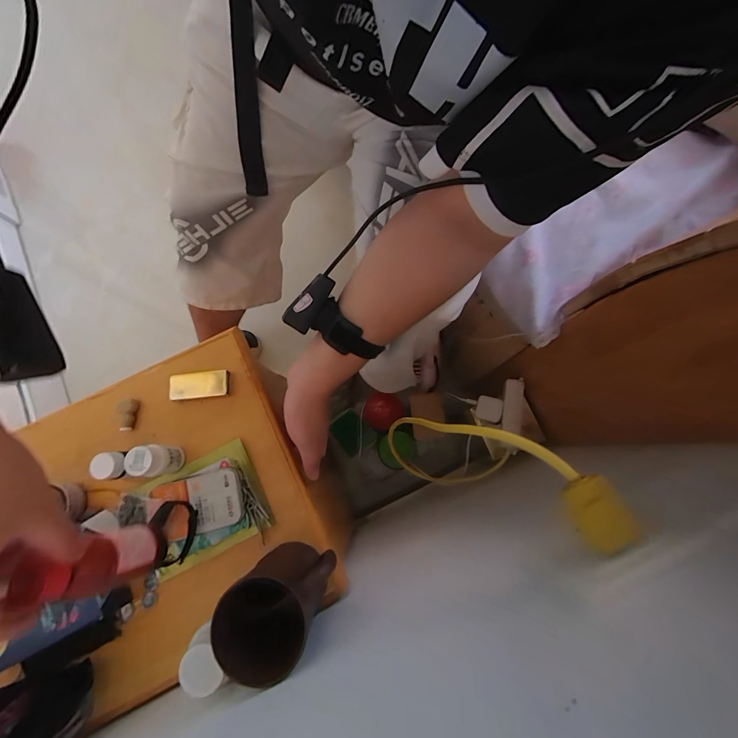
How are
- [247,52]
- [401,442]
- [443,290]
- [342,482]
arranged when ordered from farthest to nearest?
[342,482]
[401,442]
[247,52]
[443,290]

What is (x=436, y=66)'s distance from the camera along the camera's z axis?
22.8 cm

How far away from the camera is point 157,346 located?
1.05m

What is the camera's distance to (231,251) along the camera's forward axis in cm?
59.9

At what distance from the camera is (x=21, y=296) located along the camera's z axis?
22.1cm

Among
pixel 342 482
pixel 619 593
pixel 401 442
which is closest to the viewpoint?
pixel 619 593

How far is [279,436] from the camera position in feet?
1.42

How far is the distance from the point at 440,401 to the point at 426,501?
0.24m

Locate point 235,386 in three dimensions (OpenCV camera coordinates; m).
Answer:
(-0.177, 0.024, 0.448)

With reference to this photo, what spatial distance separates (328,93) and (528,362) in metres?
0.49

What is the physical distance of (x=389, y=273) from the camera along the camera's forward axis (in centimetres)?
34.6

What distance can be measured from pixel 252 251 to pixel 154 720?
25.05 inches

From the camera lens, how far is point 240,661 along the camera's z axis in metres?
0.28

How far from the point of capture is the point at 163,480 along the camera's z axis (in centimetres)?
41.3

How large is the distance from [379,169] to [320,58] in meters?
0.16

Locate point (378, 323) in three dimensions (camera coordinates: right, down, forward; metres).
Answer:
(0.010, -0.049, 0.365)

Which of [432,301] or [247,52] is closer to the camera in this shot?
[432,301]

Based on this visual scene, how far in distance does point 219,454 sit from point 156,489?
0.254ft

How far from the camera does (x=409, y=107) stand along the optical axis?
0.990ft

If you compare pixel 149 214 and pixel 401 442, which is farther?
pixel 149 214

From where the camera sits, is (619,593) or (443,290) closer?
(619,593)

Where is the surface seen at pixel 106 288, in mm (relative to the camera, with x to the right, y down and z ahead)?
(-793, -242, 1024)

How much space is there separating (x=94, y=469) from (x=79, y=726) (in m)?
0.27
